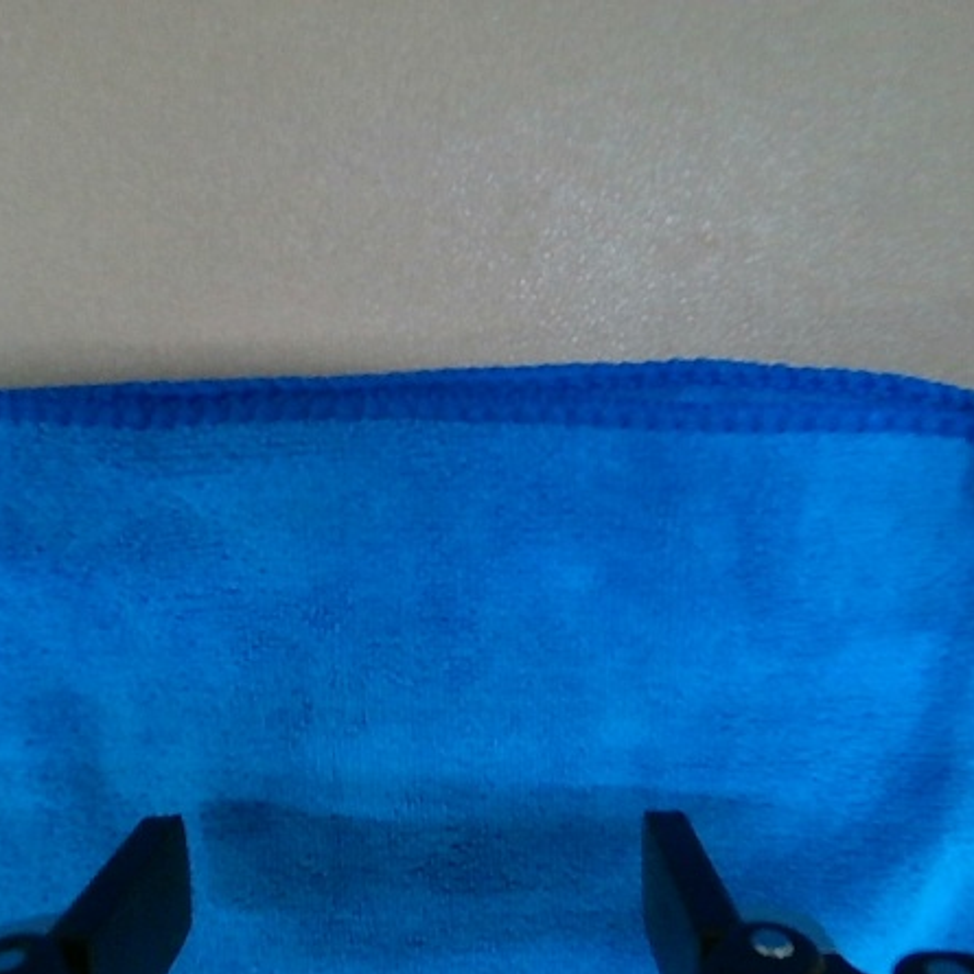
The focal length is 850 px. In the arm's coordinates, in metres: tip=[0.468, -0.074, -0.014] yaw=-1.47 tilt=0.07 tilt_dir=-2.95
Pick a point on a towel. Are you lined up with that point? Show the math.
Towel: at (406, 629)
Spot straight below the gripper: (416, 837)
Gap right in the image ≈ -0.001 m
Gap up in the image ≈ 0.044 m
Image right, in the arm's axes = (cos(yaw), sin(yaw)) = (cos(-1.47), sin(-1.47)) = (0.101, -0.995)
Image up, in the arm's axes = (-sin(yaw), cos(yaw)) = (0.995, 0.101)
Move = gap right · image right + gap up · image up = -0.001 · (0.101, -0.995) + 0.044 · (0.995, 0.101) = (0.044, 0.005) m
New position = tip + move = (0.468, -0.074) + (0.044, 0.005) = (0.512, -0.069) m
Distance to move = √(0.044² + 0.005²) = 0.044 m
Lined up (within 0.02 m)? 0.044 ≥ 0.02, so no
